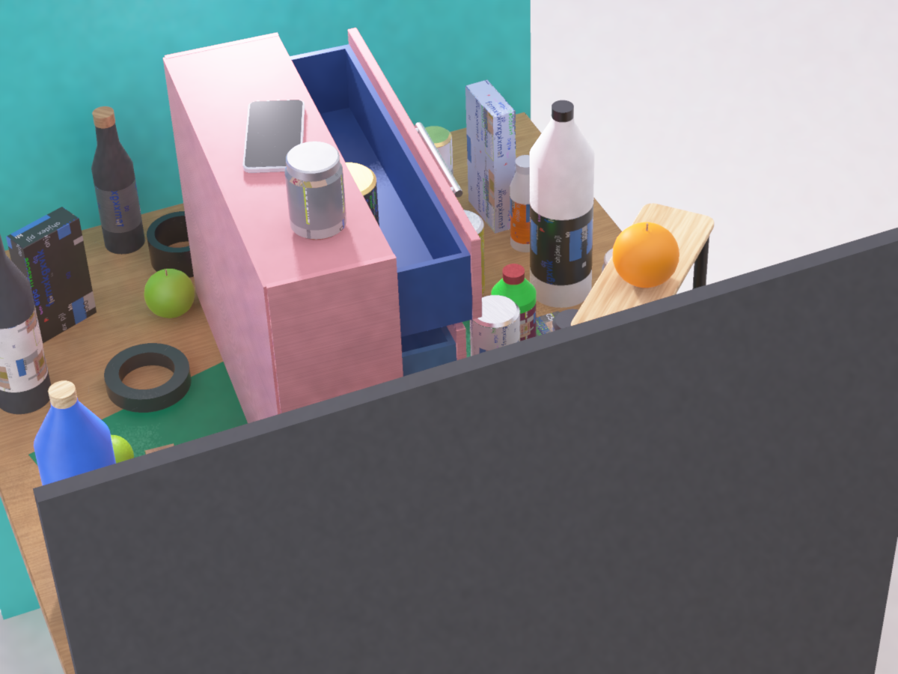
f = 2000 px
[request] Estimate the real-world distance between the box @ 55,270 and the bottle @ 561,211.
[reply] about 2.3ft
[request] Say the depth of the box @ 55,270.
[reply] about 9.0ft
[request] Distance from the spot at pixel 773,374 to the spot at pixel 228,333?
[reply] about 2.6ft
[request] Between the spot at pixel 292,327 and the spot at pixel 447,161, what's the distance?
[reply] about 2.3ft
[request] Find the depth of the bottle @ 561,211.
[reply] about 8.9ft
